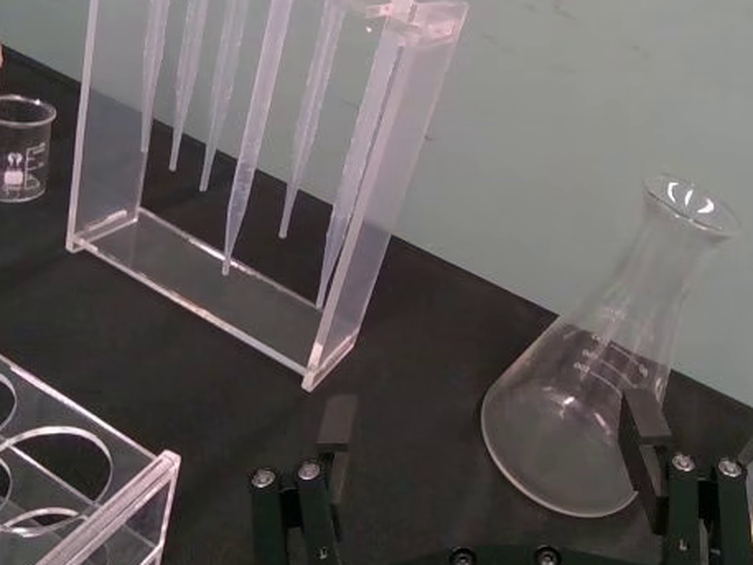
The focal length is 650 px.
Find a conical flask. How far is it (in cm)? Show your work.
Pixel: (552, 409)
Opposite edges: (538, 501), (664, 177)
Apparent span = √((664 − 538)² + (501 − 177)²) = 348 px
Physical span ≈ 15.5 cm
Depth = focal length × physical span ÷ apparent span = 650 × 15.5 ÷ 348 = 29.0 cm
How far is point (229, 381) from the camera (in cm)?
29.8
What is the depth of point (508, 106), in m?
0.668
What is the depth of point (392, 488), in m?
0.276
